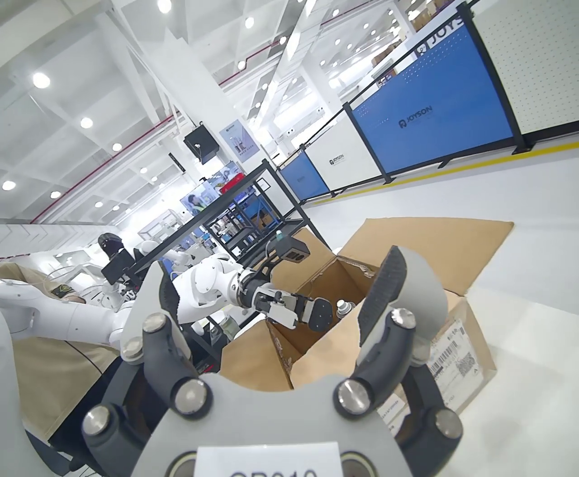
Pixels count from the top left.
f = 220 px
In this picture, how far from the camera is the spot at <404, 182>?
A: 8.9 feet B: 5.8 feet
Answer:
A
Which is farther away in this picture, the spot at <382, 248> or the spot at <476, 57>?
A: the spot at <382, 248> B: the spot at <476, 57>
Answer:
B
Estimate the distance between the camera and the spot at <360, 130>.
A: 15.7 feet B: 9.4 feet C: 3.4 feet D: 5.6 feet
Answer:
B
Distance from the spot at <404, 182> to the spot at <246, 302>?
A: 4.8 feet B: 2.4 feet C: 9.5 feet D: 18.9 feet
Answer:
C
Along the viewing direction, how far away is the spot at <171, 73>?
A: 62.8 feet B: 33.9 feet C: 18.3 feet D: 9.9 feet
Answer:
D
How much distance separates the camera from the spot at <394, 377>?
Answer:
0.2 feet
In this picture, how far from the camera is the spot at <246, 302>?
A: 1.3 feet B: 2.8 feet
Answer:
A
How much is the distance from the spot at <360, 130> to the spot at <171, 73>?
A: 9.2 feet B: 4.9 feet C: 17.4 feet D: 32.7 feet
Answer:
A
